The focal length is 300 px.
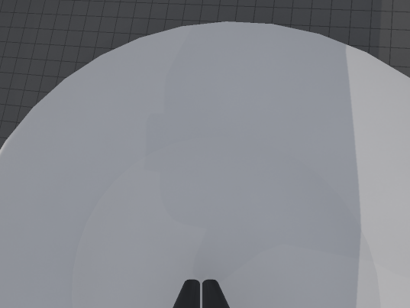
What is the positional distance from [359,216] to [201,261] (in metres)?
0.071

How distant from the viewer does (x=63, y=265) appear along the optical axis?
0.139 m

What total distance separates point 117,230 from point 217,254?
0.048m

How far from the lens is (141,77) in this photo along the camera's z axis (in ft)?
0.461

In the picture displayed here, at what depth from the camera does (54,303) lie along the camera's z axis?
0.135 meters

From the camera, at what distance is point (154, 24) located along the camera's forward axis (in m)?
0.161

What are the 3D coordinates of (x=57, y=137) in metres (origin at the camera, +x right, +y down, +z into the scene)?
(-0.071, -0.008, 0.141)

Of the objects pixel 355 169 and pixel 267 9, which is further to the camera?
pixel 267 9

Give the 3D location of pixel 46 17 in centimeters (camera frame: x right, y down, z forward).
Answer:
(-9.2, -7.9, 17.0)

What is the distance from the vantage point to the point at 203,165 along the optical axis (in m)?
0.141

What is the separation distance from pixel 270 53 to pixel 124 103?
7.1 centimetres

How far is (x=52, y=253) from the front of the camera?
0.138 m

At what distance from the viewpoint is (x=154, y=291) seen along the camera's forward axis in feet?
0.438

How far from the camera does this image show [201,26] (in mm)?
137

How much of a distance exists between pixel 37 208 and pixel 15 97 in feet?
0.223

